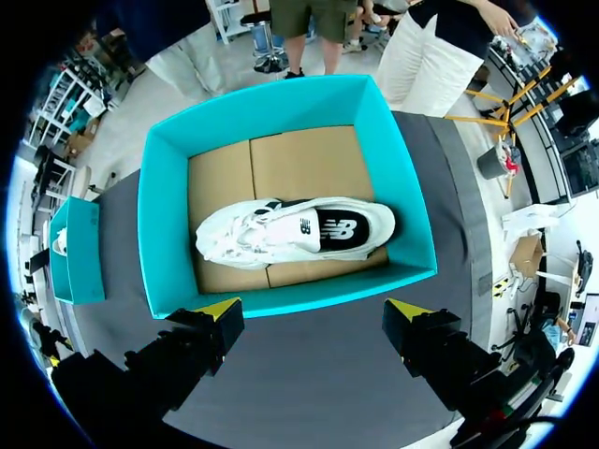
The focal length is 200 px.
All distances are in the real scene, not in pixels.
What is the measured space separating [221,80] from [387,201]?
1.299 meters

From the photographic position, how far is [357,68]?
50.26 inches

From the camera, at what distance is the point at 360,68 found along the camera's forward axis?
1.278 metres

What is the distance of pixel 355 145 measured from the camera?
13.71 inches

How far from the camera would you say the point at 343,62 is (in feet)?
4.209

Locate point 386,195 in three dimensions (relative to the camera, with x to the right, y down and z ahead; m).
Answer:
(0.114, -0.056, 0.294)

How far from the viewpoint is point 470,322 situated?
0.324 meters

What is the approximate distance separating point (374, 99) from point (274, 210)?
21.7 cm

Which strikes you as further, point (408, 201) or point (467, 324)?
point (467, 324)

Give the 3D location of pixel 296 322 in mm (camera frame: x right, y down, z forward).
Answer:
(-32, 161, 317)

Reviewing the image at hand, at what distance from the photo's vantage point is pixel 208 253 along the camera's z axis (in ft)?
0.865

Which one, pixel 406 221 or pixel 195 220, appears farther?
pixel 195 220

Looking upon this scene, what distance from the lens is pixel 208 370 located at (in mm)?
61

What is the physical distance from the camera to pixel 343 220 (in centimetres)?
28.7

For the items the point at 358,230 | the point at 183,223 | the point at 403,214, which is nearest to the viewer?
the point at 403,214

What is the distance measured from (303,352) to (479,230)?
18.65 inches

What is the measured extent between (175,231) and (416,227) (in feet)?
1.217

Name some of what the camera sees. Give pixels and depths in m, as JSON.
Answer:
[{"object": "shoebox", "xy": [282, 104], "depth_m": 0.264}, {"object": "shoe", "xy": [272, 235], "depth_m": 0.236}]
